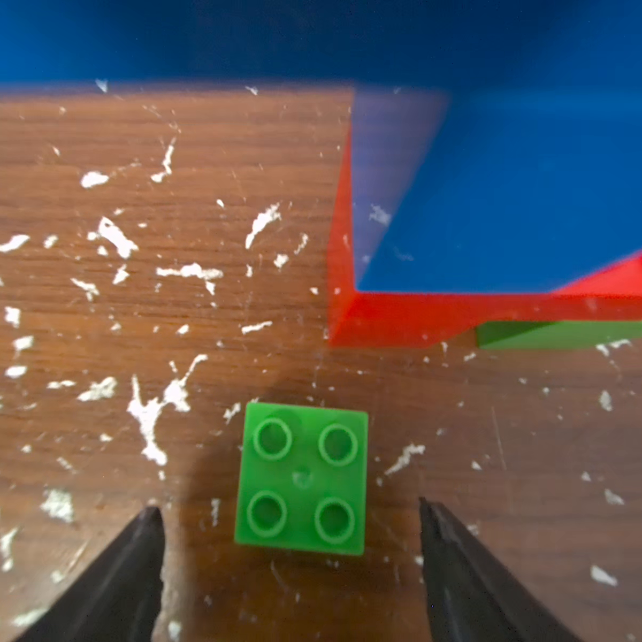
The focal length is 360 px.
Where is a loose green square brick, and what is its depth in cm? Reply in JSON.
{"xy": [300, 479], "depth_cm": 8.8}
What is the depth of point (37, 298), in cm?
12.3
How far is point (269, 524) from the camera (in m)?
0.086
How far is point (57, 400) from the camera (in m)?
0.116
